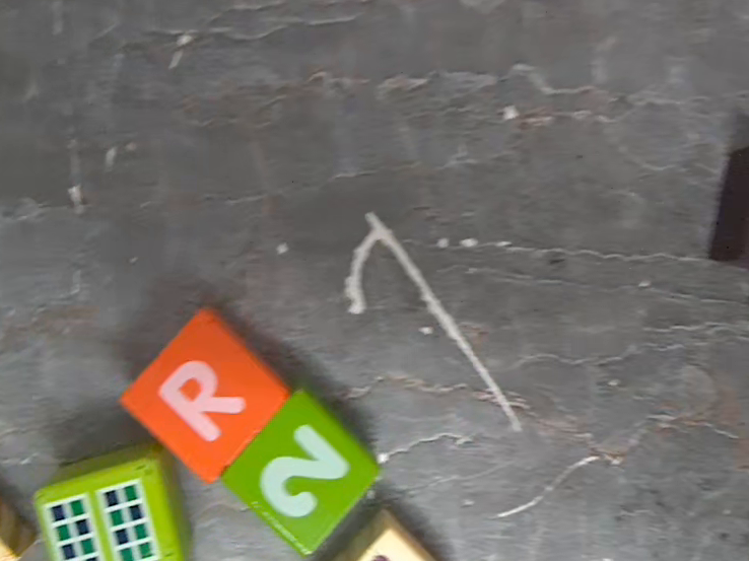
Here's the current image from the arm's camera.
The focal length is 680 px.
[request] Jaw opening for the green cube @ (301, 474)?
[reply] roughly 2.9 cm
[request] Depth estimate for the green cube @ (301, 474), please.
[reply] roughly 16.9 cm
